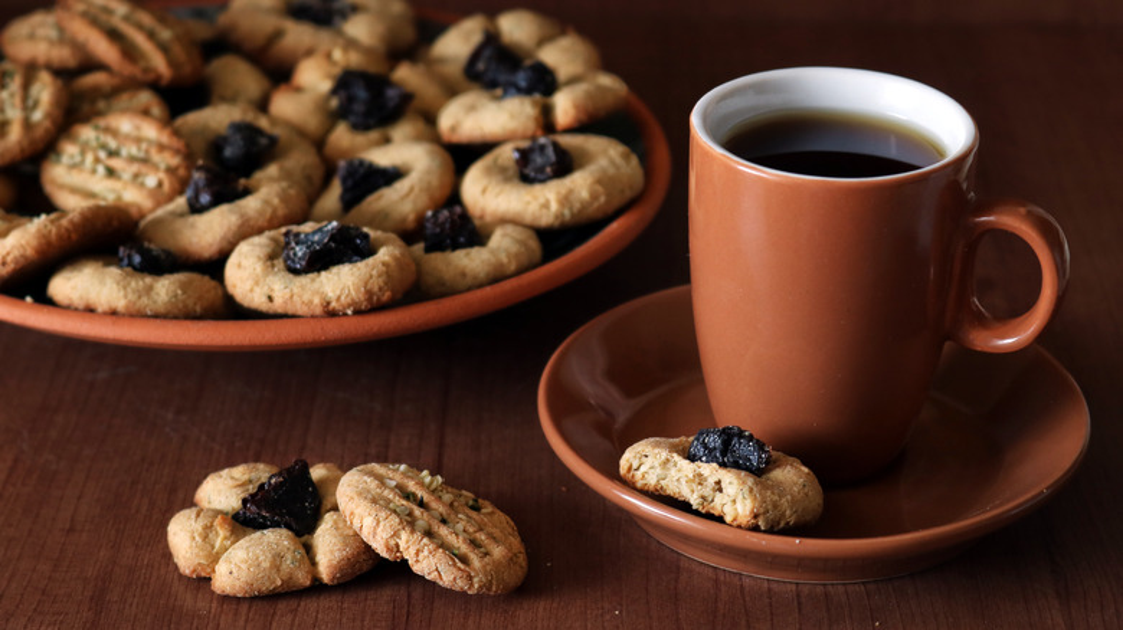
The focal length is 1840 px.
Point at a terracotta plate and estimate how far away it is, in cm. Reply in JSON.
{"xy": [863, 524], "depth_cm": 47.4}
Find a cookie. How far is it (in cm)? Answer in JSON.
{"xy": [726, 485], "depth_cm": 45.2}
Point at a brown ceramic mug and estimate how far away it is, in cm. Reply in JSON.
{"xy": [842, 269], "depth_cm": 45.8}
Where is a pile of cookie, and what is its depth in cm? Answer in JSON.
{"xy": [340, 528], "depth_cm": 47.4}
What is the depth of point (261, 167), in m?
0.616
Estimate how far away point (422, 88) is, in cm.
66.9
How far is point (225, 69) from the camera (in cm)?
68.3
